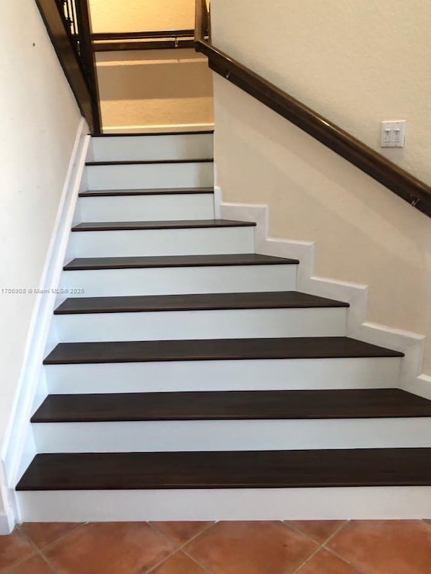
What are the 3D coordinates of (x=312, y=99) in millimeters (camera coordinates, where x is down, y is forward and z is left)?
(-799, 1980, -414)

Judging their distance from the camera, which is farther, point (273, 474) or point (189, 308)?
point (189, 308)

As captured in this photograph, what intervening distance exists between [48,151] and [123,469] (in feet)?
4.75

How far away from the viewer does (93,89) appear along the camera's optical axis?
9.78 feet

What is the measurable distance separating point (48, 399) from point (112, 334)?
1.21 ft

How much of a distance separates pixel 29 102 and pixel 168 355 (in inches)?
47.1

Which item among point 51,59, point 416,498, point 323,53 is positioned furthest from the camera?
point 51,59

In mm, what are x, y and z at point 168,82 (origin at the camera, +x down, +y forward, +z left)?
(-1645, 3763, 377)

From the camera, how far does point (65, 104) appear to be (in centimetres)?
254

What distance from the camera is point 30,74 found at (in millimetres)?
1993

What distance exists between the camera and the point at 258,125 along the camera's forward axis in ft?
7.43

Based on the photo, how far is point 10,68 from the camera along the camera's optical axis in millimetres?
1766

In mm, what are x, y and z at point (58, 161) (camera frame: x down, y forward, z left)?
(-626, 2343, 786)

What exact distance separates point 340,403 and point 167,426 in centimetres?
66

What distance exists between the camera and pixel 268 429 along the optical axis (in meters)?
1.72

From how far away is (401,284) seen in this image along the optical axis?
6.00 ft

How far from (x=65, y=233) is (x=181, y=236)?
570 mm

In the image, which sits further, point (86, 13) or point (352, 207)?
point (86, 13)

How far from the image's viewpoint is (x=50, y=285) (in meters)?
2.06

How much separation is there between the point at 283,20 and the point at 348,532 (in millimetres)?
2048

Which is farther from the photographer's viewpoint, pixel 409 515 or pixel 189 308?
pixel 189 308

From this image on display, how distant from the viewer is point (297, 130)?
2.09 meters

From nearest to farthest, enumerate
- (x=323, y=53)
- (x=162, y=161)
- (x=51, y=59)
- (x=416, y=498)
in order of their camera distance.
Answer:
(x=416, y=498), (x=323, y=53), (x=51, y=59), (x=162, y=161)
